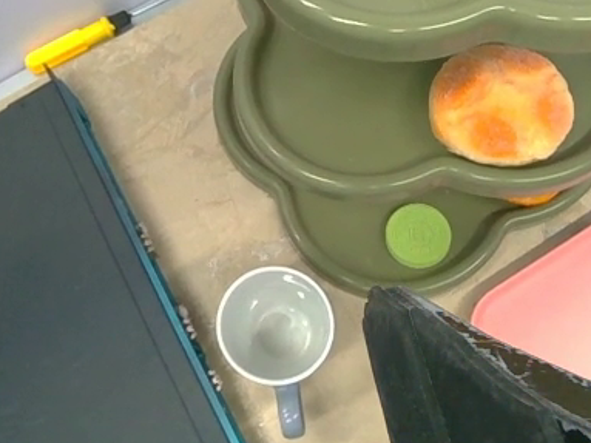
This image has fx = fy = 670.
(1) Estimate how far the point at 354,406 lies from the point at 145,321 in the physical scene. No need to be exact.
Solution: 15 cm
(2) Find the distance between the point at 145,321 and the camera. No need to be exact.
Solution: 44 cm
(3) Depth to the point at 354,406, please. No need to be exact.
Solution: 46 cm
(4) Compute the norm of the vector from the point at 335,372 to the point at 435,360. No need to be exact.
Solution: 36 cm
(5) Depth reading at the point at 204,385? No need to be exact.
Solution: 43 cm
